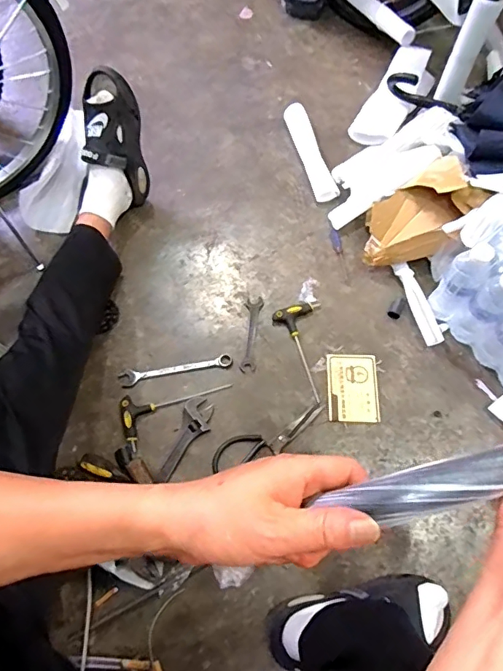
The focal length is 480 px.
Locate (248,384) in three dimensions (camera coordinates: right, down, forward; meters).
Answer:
(-0.005, 0.093, 0.915)

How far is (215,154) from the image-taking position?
3.715 ft

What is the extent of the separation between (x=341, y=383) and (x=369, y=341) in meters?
0.105

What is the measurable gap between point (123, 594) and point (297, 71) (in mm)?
1239

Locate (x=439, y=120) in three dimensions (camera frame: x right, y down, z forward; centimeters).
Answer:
(40.9, -46.8, 105.0)

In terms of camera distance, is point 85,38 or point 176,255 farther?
point 85,38

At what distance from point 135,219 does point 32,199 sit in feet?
0.746

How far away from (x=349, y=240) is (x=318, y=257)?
8.0 centimetres

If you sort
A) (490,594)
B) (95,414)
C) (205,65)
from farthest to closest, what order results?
(205,65) → (95,414) → (490,594)

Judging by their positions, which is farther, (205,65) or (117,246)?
(205,65)

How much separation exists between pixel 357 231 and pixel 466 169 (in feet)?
0.784

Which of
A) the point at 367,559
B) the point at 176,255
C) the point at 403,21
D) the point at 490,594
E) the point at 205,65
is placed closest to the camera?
the point at 490,594

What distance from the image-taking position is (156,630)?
0.760m

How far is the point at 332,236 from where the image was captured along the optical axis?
3.404ft

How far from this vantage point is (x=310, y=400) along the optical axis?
0.906 meters

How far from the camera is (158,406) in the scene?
885mm

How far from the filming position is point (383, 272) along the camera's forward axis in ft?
3.273

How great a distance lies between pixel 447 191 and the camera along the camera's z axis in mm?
951

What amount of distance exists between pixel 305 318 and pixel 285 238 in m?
0.197

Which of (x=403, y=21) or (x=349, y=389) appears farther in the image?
(x=403, y=21)

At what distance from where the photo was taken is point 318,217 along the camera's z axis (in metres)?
1.058

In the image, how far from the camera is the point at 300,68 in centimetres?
124.7

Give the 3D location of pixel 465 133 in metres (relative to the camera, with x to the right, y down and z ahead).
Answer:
(0.450, -0.424, 1.013)
